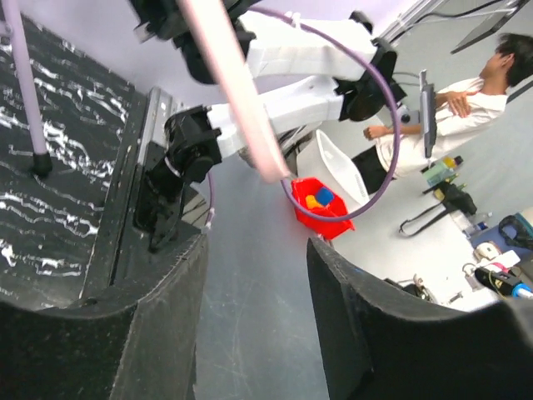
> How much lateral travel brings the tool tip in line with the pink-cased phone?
Estimate: 0.019 metres left.
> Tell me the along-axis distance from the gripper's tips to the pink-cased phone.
0.049 metres from the fingertips.
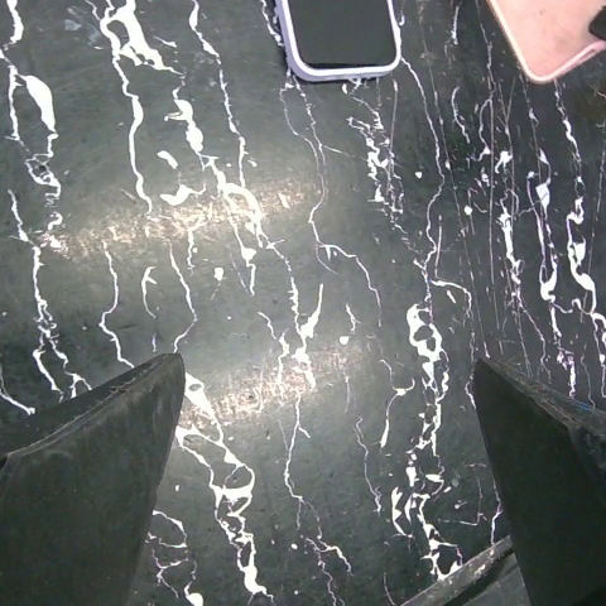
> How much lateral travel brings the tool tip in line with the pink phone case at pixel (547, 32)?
Estimate: 0.150 metres right.
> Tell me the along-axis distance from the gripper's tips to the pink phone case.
0.286 metres from the fingertips.
